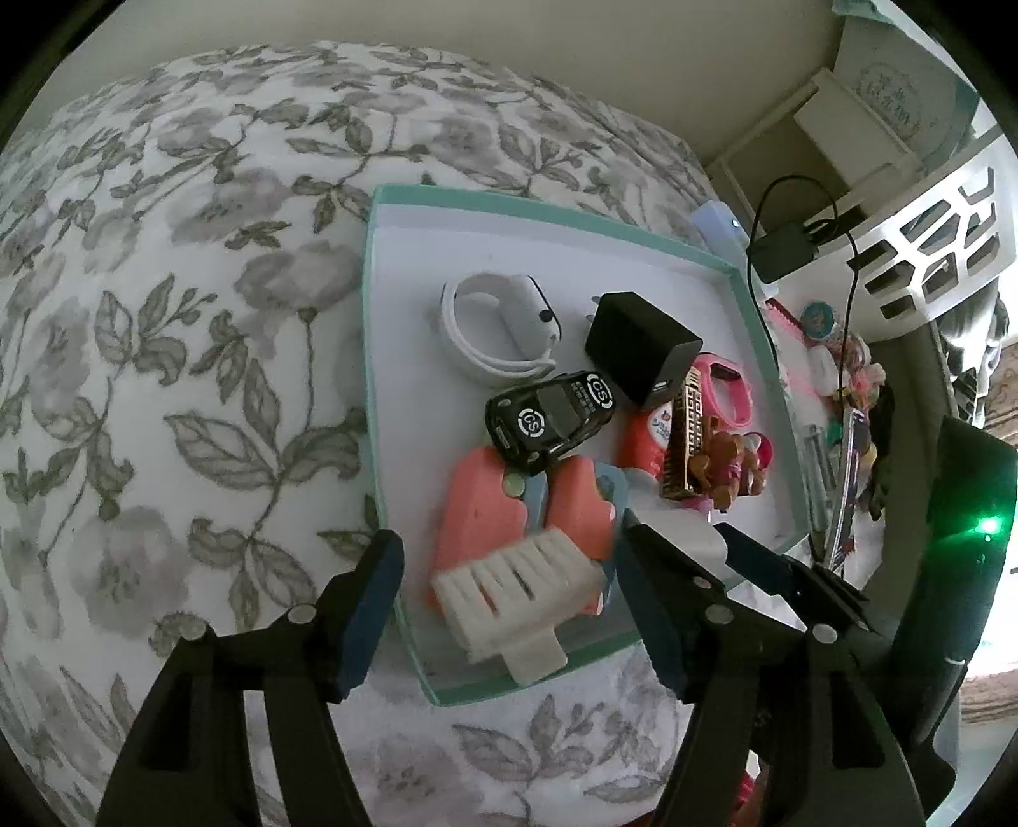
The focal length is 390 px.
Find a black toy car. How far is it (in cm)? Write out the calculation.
Pixel: (551, 420)
Edges: (539, 382), (570, 452)
Size in pixels = √((570 − 539)² + (452 − 382)²) = 77 px
Actual size ≈ 3.0 cm
Distance from the camera = focal length × actual size ÷ size in pixels = 390 × 3.0 ÷ 77 = 15.2 cm
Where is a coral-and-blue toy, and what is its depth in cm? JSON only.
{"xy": [509, 509], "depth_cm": 15.2}
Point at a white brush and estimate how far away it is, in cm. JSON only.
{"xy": [516, 598], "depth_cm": 12.6}
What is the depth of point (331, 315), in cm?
16.4
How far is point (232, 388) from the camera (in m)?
0.139
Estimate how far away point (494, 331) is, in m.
0.190
